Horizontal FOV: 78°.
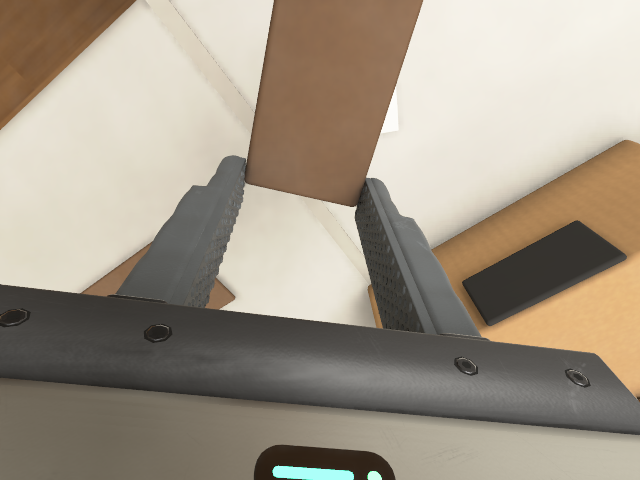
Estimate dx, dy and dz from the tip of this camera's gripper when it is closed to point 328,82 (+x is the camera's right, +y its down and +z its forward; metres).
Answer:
(0.013, -0.043, -0.032)

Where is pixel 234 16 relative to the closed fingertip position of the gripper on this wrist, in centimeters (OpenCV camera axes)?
(-6.1, -15.6, 11.5)

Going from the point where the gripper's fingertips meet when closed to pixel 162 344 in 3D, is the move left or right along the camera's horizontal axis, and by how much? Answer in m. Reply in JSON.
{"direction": "left", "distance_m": 0.018}

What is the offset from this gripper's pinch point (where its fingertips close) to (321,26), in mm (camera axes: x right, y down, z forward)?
(10, -62, -43)

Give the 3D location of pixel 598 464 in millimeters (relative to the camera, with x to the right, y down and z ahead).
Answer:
(44, 35, 62)

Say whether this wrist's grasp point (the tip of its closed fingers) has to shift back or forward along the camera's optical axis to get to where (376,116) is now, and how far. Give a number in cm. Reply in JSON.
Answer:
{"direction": "back", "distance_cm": 2.4}

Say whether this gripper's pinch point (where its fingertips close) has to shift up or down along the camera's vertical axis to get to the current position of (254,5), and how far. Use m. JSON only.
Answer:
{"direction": "up", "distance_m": 0.163}

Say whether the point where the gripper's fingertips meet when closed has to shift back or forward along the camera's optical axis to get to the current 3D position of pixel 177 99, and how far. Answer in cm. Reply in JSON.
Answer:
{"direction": "forward", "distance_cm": 14.5}

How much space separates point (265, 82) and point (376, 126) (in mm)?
54

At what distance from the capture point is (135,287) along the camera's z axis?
3.77 inches

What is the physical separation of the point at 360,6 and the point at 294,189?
0.278 feet

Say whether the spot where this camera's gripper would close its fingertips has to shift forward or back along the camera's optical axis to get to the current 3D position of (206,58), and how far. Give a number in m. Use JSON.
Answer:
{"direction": "forward", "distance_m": 0.128}

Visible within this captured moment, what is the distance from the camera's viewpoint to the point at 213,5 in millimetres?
317

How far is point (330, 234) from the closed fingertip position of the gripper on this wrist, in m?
0.22

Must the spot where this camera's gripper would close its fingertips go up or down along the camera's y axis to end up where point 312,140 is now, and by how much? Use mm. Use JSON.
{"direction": "up", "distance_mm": 20}

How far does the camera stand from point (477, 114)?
0.37 metres

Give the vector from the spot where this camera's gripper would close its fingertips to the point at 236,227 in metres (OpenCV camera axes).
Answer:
(-0.079, 0.014, 0.209)

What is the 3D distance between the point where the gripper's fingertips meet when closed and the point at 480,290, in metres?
0.21

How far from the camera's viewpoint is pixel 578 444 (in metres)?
0.06

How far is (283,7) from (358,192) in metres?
0.09
